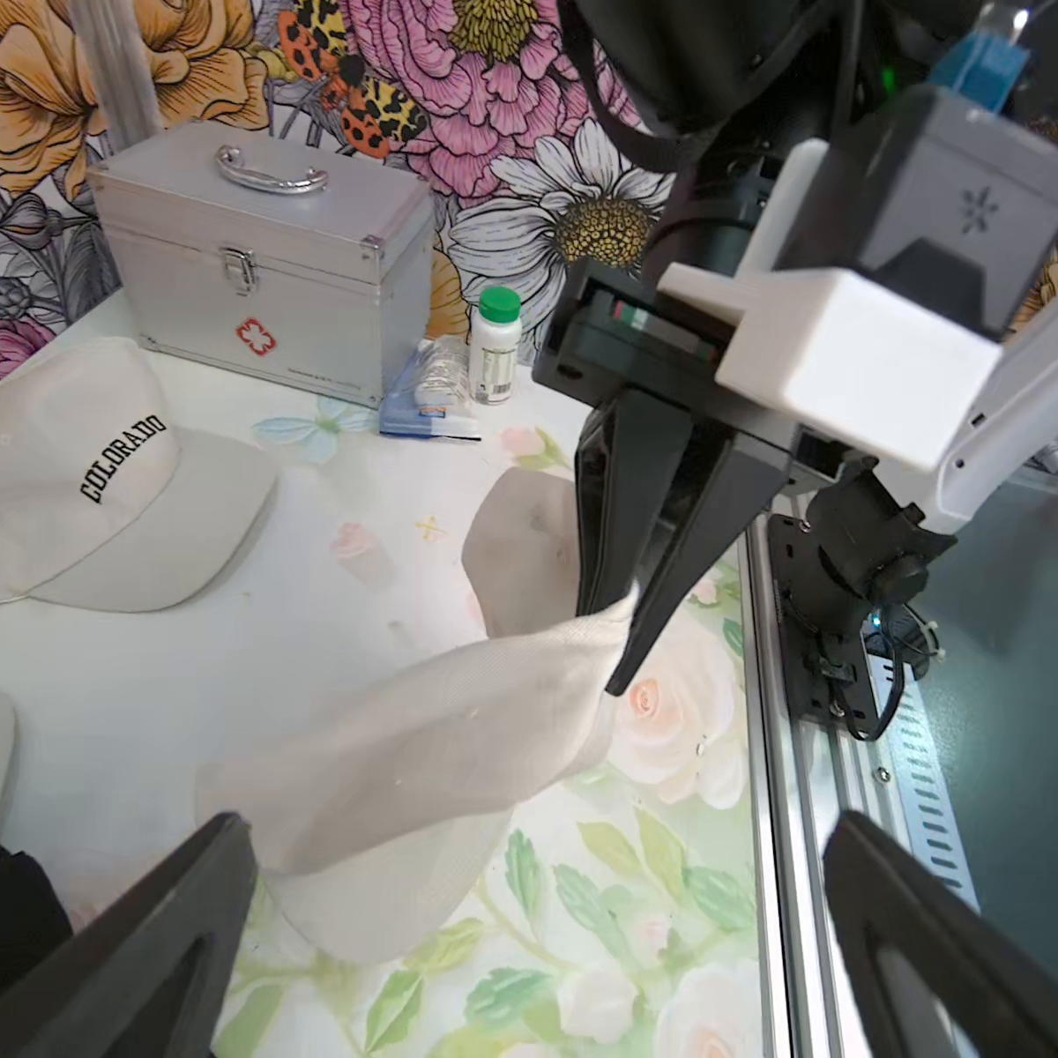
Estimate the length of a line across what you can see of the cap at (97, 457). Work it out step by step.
Real size ≈ 20.1 cm
Endpoints: (97, 339), (98, 608)
Size in the image = √((98 - 97)² + (608 - 339)²) = 269 px
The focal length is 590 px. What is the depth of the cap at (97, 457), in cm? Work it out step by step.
Depth = focal length · real size / size in the image = 590 · 20.1 / 269 = 44.1 cm
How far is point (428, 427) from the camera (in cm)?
58.1
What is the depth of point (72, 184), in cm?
60.3
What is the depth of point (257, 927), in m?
0.327
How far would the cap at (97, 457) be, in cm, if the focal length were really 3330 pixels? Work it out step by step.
Depth = focal length · real size / size in the image = 3330 · 20.1 / 269 = 248.8 cm
